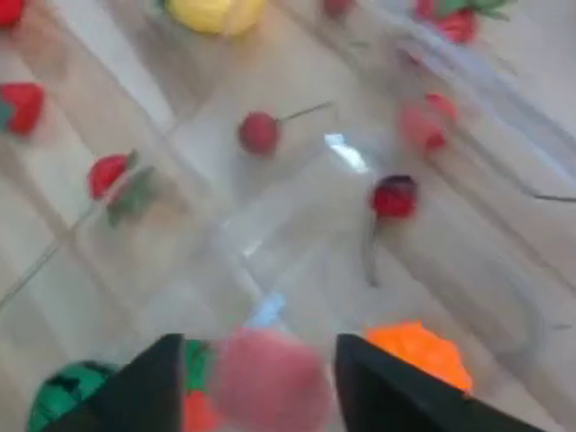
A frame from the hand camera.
How far does the arm still need to advance before the fingertips are even with the strawberry at (x=17, y=99)? Give it in centimetres.
24.4 cm ahead.
Identify whether the strawberry at (x=17, y=99) is left or right of the gripper in the image.
My answer: left.
